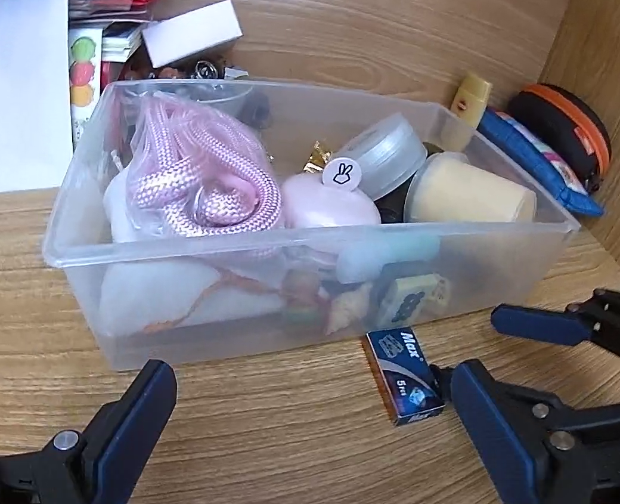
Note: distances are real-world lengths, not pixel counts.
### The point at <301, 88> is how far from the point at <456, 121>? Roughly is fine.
5 inches

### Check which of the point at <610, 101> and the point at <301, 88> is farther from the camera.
the point at <610, 101>

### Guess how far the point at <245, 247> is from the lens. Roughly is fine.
4 inches

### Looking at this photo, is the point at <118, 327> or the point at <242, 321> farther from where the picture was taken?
the point at <242, 321>

